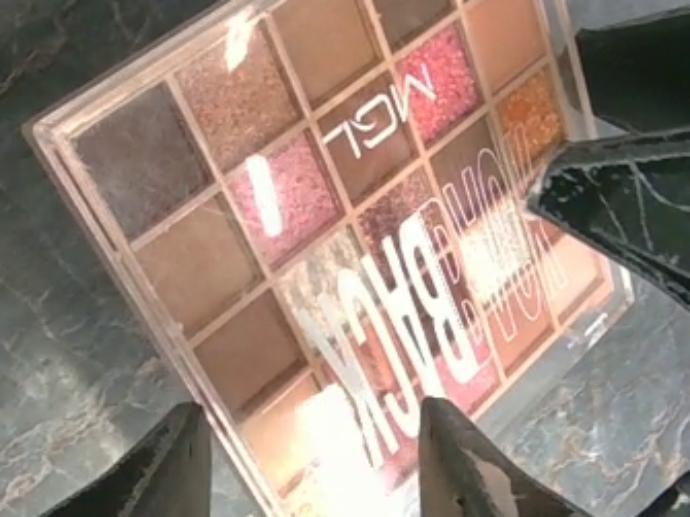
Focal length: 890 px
Between the spot at pixel (219, 31) and the spot at pixel (513, 89), which is at greater depth? Use a full sentence.
Ranking the spot at pixel (219, 31) and the spot at pixel (513, 89) by depth, the farther comes out as the spot at pixel (513, 89).

How far back from the lens is the spot at pixel (104, 106) in inches? Use a full sentence.
Relative to the camera, the spot at pixel (104, 106) sits at a depth of 5 inches.

Report the depth value at the spot at pixel (132, 363). Answer in inches. Use a full sentence.
The z-distance from the camera to the spot at pixel (132, 363) is 7 inches.

The spot at pixel (312, 349) is how far from the camera in inches? Use a full sentence.
The scene depth at the spot at pixel (312, 349) is 6 inches.

What's the 3D distance the spot at pixel (287, 511) to the spot at pixel (219, 31) in inches? Use a full sentence.
The distance from the spot at pixel (287, 511) to the spot at pixel (219, 31) is 3 inches.

quick q: the spot at pixel (400, 229) under 10 inches from the cam? (yes/no)
yes

